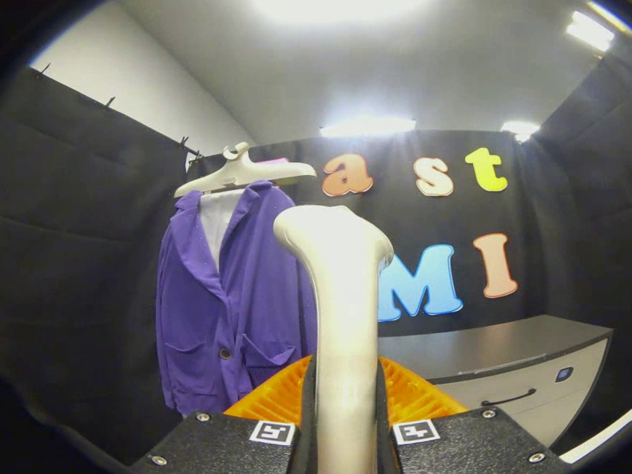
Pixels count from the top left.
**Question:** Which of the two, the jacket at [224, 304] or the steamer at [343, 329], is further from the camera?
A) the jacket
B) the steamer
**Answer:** A) the jacket

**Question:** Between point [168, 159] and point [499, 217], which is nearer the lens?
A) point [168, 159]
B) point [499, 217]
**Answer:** B) point [499, 217]

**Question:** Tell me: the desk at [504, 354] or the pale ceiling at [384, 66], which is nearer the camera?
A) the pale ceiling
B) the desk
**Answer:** B) the desk

